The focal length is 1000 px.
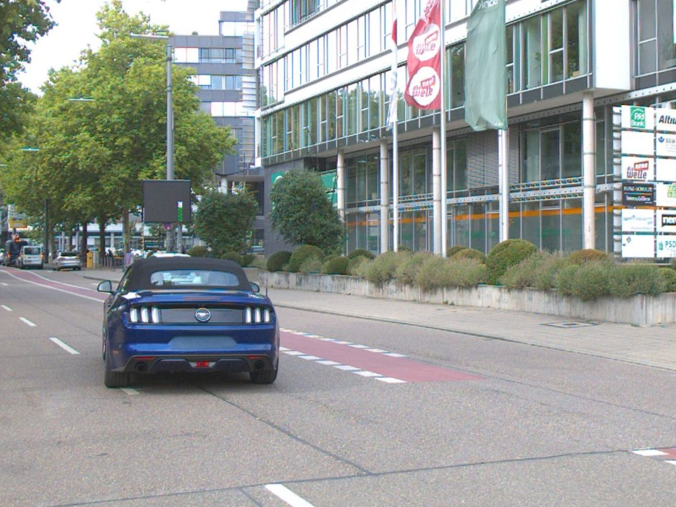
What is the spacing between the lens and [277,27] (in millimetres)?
63015

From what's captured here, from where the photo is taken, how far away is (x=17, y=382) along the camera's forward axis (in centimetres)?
1196

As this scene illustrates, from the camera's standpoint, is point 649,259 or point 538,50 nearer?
point 649,259

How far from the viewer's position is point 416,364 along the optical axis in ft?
45.8

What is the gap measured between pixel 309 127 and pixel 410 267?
100 ft

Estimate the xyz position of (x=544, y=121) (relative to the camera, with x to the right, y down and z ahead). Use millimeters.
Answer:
(8175, -4966, 39427)

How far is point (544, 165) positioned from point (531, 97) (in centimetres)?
388

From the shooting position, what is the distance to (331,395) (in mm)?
10882

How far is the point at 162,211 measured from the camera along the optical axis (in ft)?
171

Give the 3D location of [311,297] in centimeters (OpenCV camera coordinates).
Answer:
(-89, 140, 3418)

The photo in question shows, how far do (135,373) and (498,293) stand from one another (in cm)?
1526

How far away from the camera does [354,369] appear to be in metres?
13.3

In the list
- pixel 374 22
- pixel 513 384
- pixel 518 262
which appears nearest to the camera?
pixel 513 384

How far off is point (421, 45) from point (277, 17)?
34.6m

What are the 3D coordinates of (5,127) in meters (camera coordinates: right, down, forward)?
(-19.47, -7.04, 59.24)

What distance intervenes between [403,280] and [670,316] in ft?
33.7

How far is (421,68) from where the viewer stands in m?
29.7

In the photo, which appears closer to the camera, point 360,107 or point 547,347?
point 547,347

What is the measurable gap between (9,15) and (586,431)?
1020 cm

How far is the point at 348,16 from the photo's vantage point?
52728 mm

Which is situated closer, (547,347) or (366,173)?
(547,347)

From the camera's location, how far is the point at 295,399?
10.5 meters

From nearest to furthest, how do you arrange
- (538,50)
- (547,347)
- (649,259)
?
(547,347) < (649,259) < (538,50)
